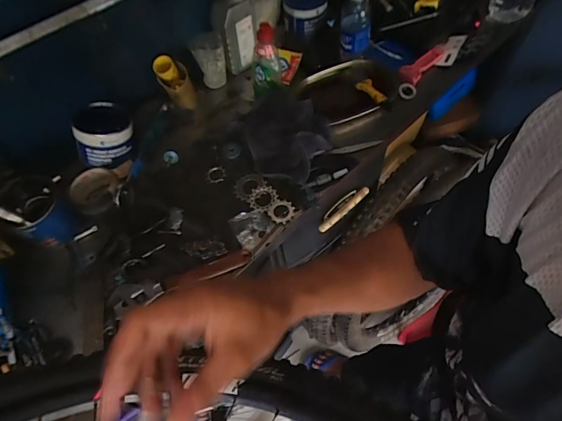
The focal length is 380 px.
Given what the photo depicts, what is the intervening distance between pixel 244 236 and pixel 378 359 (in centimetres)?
35.6

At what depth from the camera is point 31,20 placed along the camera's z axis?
1.791 feet

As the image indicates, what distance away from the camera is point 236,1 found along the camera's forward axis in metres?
0.74

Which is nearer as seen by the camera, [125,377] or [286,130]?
[125,377]

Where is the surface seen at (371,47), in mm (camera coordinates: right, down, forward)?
(198, -356, 829)

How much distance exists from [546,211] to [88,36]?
669 millimetres

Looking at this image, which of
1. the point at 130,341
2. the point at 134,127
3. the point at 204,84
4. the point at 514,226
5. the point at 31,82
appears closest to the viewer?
the point at 130,341

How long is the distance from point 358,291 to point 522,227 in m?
0.16

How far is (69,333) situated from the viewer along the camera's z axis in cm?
60.4

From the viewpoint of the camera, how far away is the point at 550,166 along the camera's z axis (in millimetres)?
257

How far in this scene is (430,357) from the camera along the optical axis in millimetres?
571

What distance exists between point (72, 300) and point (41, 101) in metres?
0.34

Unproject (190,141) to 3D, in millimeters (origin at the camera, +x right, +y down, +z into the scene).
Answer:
(-181, -137, 757)

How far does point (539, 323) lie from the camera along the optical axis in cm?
24.0

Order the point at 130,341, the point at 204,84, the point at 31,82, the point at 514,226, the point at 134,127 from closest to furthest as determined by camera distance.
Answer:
1. the point at 130,341
2. the point at 514,226
3. the point at 31,82
4. the point at 134,127
5. the point at 204,84

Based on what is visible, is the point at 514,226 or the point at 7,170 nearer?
the point at 514,226

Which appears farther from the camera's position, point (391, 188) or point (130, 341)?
point (391, 188)

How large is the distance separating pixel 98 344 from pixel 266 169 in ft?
1.29

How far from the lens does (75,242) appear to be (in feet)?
2.22

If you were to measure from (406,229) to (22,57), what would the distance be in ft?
2.03

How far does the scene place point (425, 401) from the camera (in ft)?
1.74

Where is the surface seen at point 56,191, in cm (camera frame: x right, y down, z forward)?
(-38.6, -3.3, 65.1)

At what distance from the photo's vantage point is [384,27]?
82.3cm
